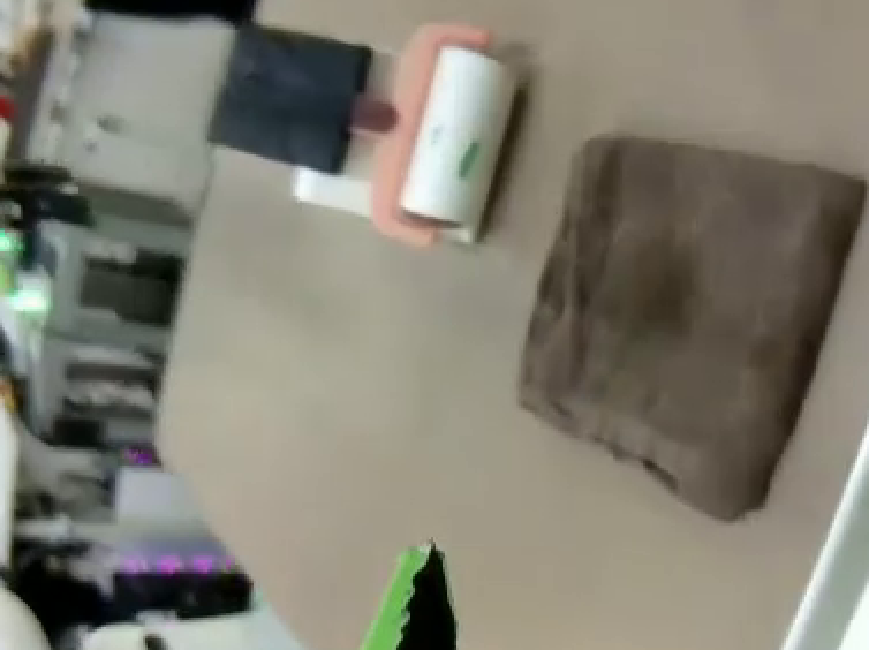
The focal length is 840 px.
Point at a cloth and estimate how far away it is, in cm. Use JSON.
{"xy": [692, 270], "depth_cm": 38.7}
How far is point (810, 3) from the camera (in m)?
0.37
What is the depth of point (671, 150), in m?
0.40
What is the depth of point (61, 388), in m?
1.91
